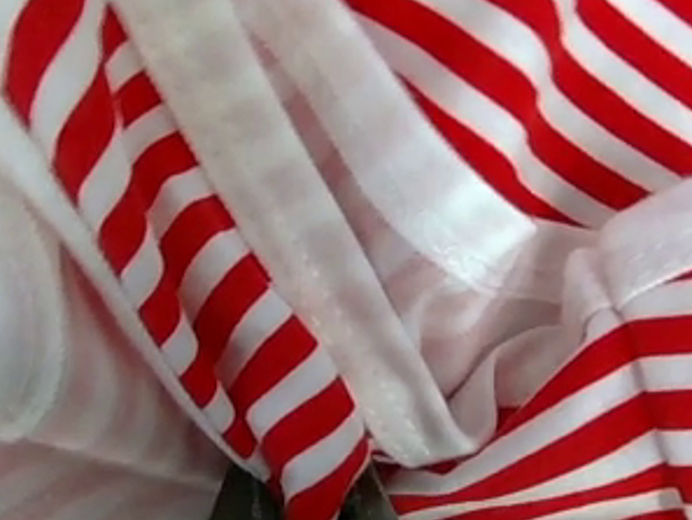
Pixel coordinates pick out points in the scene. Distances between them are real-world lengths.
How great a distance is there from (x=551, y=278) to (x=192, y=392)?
5.2cm

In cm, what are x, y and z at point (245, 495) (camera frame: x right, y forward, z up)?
(-1.4, 12.1, -3.2)

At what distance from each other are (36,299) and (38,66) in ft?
0.092

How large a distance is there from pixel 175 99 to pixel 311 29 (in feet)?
0.068

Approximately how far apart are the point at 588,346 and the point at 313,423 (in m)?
0.039

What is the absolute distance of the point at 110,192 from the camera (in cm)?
11.3

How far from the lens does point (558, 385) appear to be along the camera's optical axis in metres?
0.123

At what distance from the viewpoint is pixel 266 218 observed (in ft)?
0.384

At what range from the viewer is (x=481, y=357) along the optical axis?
0.128 metres

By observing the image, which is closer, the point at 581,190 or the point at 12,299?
the point at 12,299

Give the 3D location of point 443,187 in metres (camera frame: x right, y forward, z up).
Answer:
(0.013, 0.123, 0.009)

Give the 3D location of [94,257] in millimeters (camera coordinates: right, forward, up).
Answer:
(-31, 113, 0)

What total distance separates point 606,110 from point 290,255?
50 millimetres

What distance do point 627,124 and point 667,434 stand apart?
1.71 inches

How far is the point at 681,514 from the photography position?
12.6 cm

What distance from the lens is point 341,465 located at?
0.379ft

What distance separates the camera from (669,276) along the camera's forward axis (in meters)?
0.122

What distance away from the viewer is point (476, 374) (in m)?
0.126

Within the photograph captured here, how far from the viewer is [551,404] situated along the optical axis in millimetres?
123
